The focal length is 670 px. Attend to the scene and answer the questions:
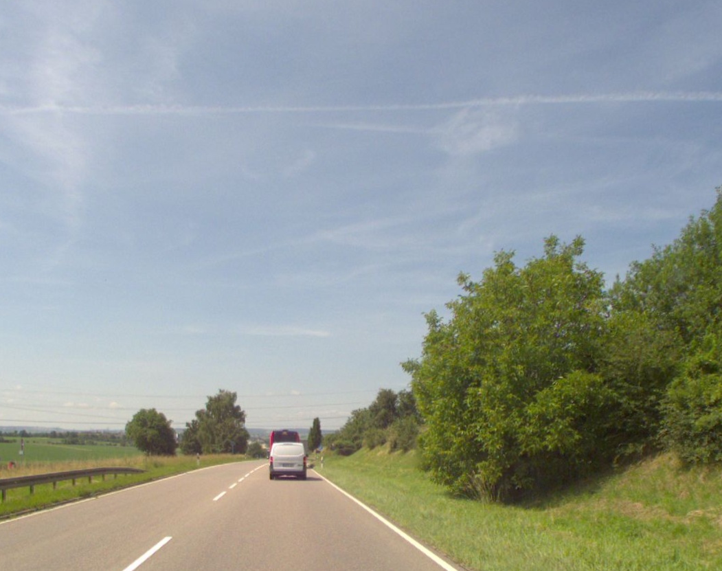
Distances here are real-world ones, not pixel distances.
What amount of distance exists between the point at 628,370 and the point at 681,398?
2.61 metres

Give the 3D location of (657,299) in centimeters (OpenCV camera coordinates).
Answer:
(853, 61, 2113)

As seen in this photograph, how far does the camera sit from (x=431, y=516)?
12.5 m

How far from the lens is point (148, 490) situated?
22886 mm

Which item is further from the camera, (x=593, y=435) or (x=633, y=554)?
(x=593, y=435)

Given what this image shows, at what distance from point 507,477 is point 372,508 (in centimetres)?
533

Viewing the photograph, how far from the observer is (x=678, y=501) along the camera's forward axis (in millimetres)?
13005

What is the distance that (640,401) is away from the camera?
17.2 metres

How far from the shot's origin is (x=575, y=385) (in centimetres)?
1757

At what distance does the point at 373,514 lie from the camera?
572 inches

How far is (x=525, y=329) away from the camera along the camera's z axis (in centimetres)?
2116

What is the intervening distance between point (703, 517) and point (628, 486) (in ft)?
12.9

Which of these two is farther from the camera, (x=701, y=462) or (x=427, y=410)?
(x=427, y=410)

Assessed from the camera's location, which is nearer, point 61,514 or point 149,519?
point 149,519

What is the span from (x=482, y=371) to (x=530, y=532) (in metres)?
8.91

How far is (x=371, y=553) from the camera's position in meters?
9.05

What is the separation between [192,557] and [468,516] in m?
6.37

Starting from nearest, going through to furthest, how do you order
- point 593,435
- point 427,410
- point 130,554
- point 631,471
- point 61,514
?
point 130,554
point 61,514
point 631,471
point 593,435
point 427,410

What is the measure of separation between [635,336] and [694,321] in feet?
5.26

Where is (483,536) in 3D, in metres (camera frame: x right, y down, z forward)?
(1.77, 3.56, 9.37)

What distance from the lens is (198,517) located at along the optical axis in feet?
45.3

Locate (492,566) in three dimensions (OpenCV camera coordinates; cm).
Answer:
(148, 310, 723)

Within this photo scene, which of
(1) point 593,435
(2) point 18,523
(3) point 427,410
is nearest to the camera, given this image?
(2) point 18,523
